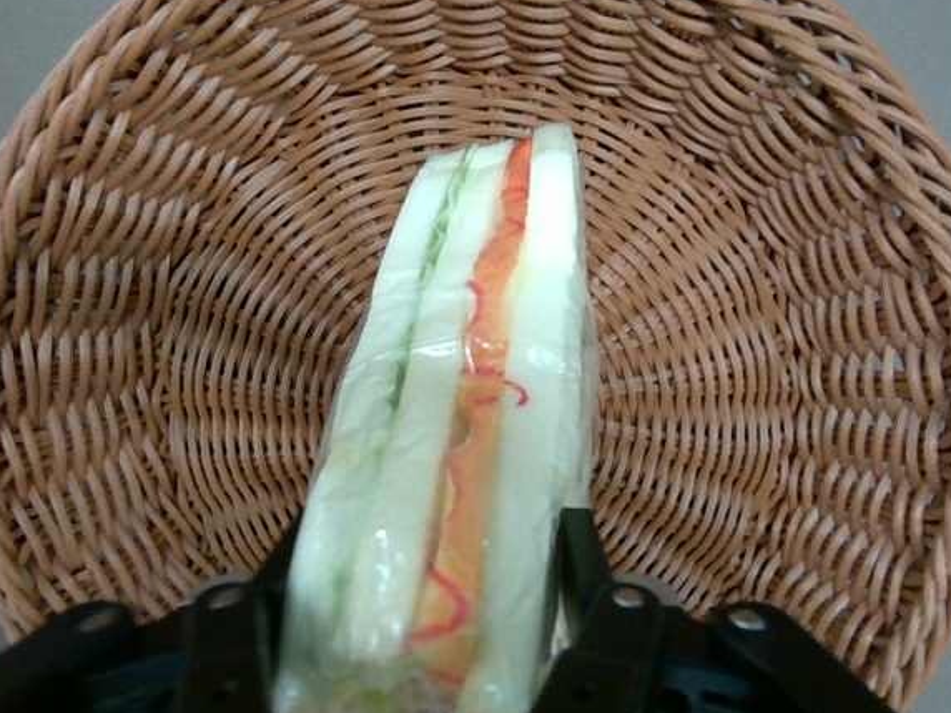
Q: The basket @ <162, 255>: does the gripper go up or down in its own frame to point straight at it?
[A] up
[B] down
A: [A]
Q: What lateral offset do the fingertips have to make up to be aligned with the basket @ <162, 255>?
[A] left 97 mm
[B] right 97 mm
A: [A]
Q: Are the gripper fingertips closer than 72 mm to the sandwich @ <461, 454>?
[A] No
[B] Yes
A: [B]
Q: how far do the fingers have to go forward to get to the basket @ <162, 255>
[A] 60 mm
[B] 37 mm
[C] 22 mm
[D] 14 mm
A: [A]
